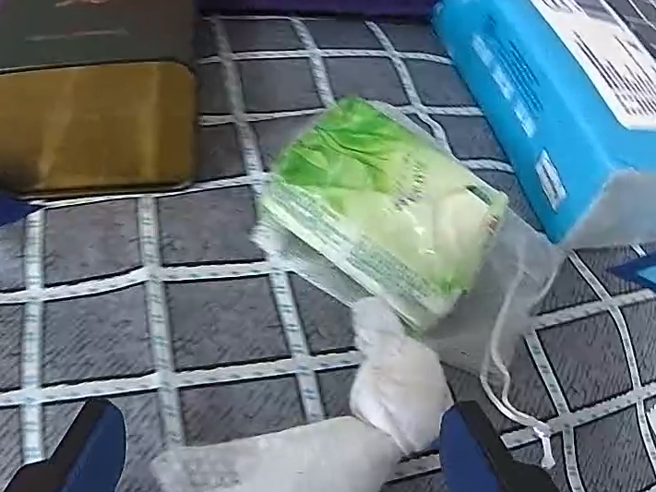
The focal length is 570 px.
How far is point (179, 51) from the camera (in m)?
0.164
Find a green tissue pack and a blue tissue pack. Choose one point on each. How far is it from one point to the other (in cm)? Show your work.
Green tissue pack: pixel (361, 186), depth ≈ 18.3 cm
Blue tissue pack: pixel (616, 162), depth ≈ 17.5 cm
Offset across the image ≈ 9.4 cm
Depth offset = 18.3 - 17.5 = 0.8 cm
Distance = √(offset across the image² + depth offset²) = √(9.4² + 0.8²) = 9.4 cm
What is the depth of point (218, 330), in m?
0.180
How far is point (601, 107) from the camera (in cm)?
18.8
